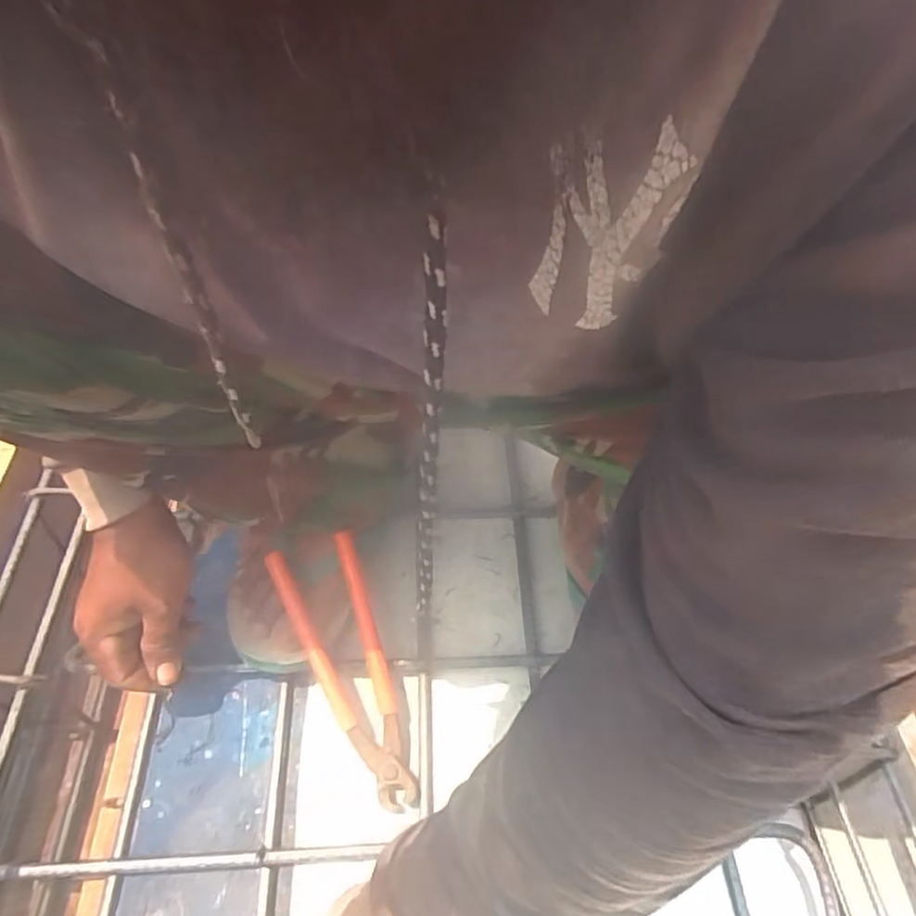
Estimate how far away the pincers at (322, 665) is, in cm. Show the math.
Edges: (334, 536), (411, 806)
Real size ≈ 23.0 cm
Size in the image = √((411 − 334)² + (806 − 536)²) = 281 px
Focal length ≈ 650 px
Distance = focal length × real size / size in the image = 650 × 23.0 / 281 = 53.2 cm
